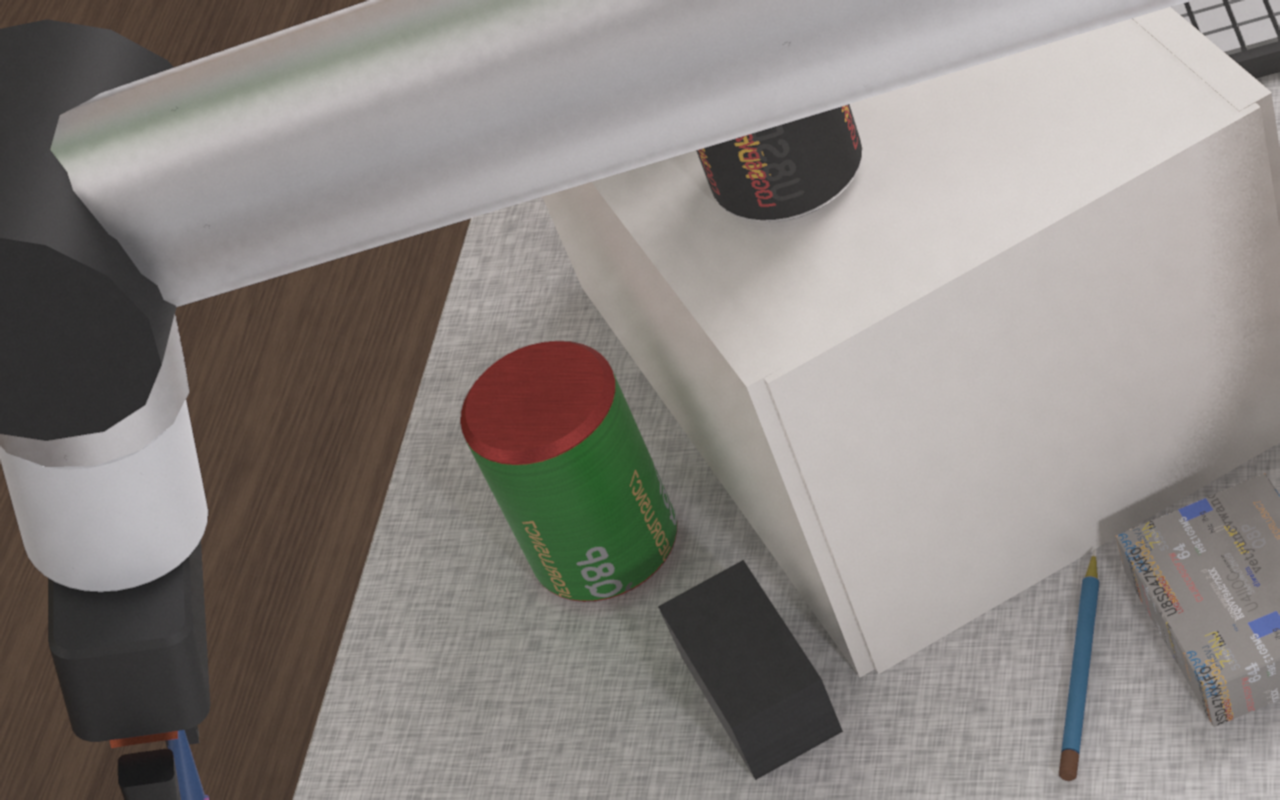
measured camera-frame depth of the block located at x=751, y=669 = 43.3 inches
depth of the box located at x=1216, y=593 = 42.2 inches
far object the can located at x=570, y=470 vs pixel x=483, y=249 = pixel x=483, y=249
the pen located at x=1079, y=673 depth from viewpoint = 42.9 inches
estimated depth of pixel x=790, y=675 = 43.0 inches
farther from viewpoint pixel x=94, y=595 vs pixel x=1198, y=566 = pixel x=1198, y=566
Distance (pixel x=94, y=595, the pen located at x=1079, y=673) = 17.4 inches
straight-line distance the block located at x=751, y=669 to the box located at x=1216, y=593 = 7.9 inches
